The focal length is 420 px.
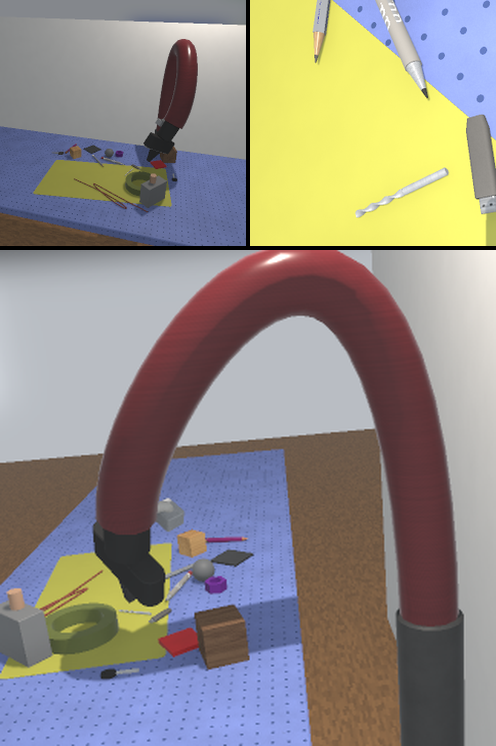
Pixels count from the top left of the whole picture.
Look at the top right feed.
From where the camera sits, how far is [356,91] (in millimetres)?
252

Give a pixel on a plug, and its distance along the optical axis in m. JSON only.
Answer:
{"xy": [482, 163], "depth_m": 0.185}

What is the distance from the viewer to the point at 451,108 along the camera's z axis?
0.208 meters

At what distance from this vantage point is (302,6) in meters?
0.299

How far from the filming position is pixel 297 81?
28.7 cm

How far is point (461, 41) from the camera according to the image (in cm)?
21.3

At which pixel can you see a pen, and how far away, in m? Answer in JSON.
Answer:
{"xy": [389, 13], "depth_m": 0.235}

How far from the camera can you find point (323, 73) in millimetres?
273

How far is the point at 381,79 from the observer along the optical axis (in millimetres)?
242
